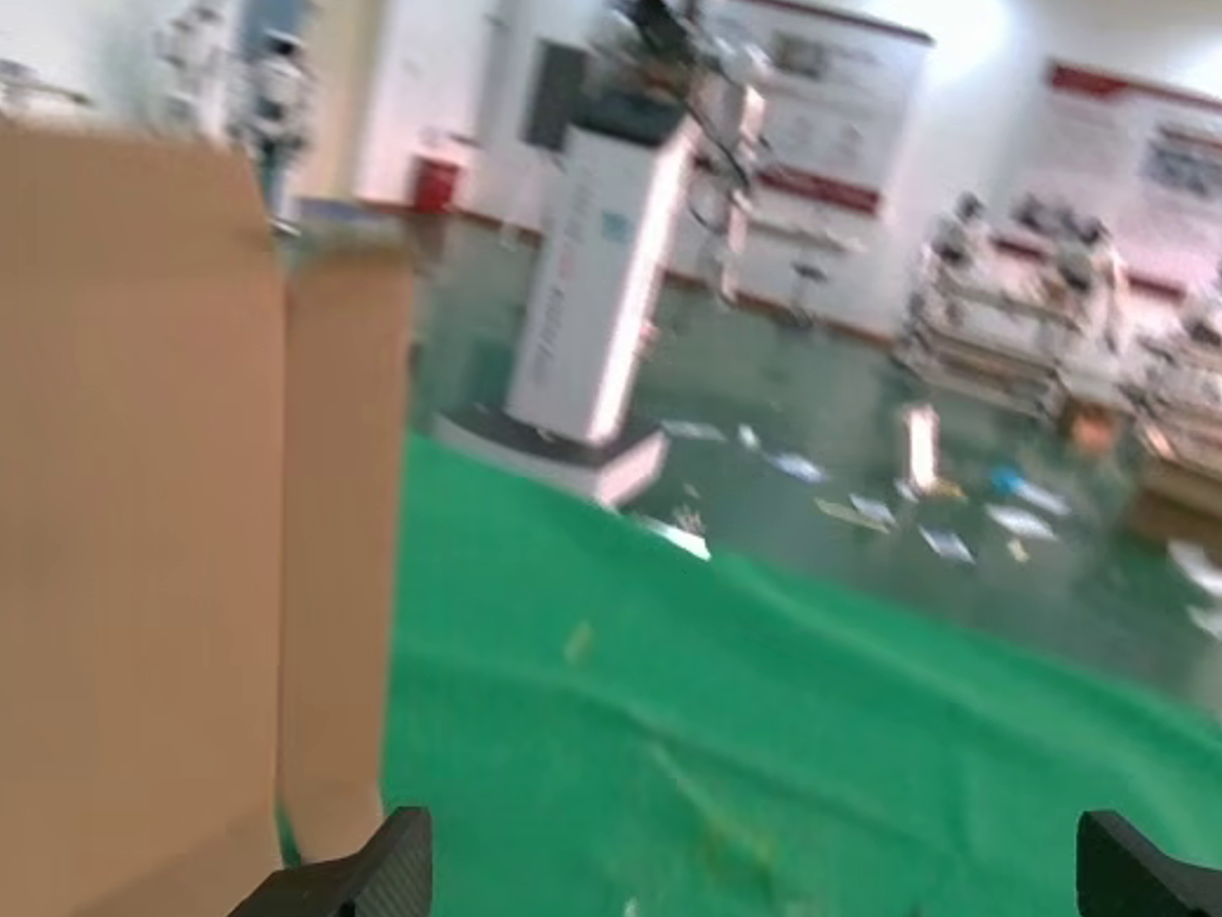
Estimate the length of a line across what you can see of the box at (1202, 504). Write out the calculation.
Actual span ≈ 40.4 cm
Edges: (1190, 541), (1220, 457)
Apparent span = √((1220 - 1190)² + (541 - 457)²) = 89 px
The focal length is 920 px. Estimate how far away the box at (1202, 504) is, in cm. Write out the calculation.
Distance from the camera = focal length × actual span / apparent span = 920 × 40.4 / 89 = 417.6 cm
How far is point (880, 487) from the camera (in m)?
4.015
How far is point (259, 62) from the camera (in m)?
5.678
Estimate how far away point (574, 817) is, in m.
0.475
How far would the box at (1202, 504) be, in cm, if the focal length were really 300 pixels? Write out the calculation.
Distance from the camera = focal length × actual span / apparent span = 300 × 40.4 / 89 = 136.2 cm
